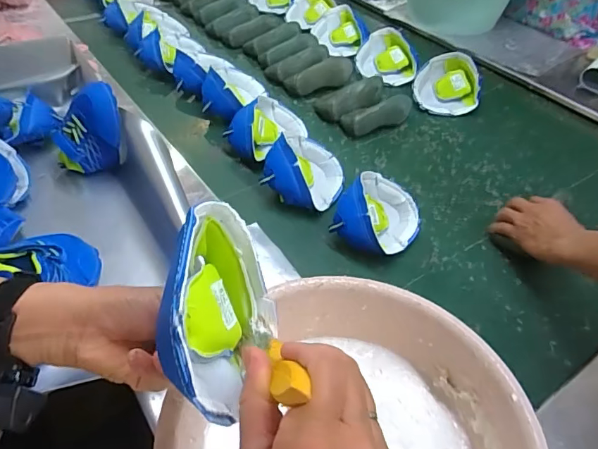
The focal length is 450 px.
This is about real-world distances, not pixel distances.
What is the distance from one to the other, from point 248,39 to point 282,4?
0.263 metres

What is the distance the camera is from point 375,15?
1373 millimetres

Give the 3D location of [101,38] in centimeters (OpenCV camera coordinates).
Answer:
(-52.0, -48.7, 119.3)

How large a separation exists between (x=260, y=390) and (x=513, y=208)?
61.4cm

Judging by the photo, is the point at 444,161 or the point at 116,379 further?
the point at 444,161

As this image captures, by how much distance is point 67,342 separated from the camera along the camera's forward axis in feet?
1.022

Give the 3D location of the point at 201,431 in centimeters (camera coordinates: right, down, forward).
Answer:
(-9.1, 19.2, 40.4)

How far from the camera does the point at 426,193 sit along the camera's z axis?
2.690 ft

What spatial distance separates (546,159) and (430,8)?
1.970 ft

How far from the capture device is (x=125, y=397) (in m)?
0.587

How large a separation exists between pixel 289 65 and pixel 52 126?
0.531m

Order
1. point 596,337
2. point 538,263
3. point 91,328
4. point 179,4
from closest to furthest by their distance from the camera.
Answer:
1. point 91,328
2. point 596,337
3. point 538,263
4. point 179,4

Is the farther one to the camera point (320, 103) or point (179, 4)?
point (179, 4)

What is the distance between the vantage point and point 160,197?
0.678 metres

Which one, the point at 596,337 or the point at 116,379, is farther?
the point at 596,337

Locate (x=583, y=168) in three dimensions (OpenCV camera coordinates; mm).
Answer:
(553, -108, 899)

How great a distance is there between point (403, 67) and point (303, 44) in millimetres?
247

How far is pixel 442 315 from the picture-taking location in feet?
1.461

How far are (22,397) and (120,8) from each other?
1.183 metres

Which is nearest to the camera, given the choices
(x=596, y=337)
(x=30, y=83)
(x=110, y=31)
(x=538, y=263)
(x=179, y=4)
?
(x=596, y=337)

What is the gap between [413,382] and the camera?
475 millimetres

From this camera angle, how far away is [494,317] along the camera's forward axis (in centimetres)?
63.7

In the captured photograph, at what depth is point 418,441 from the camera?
0.436m
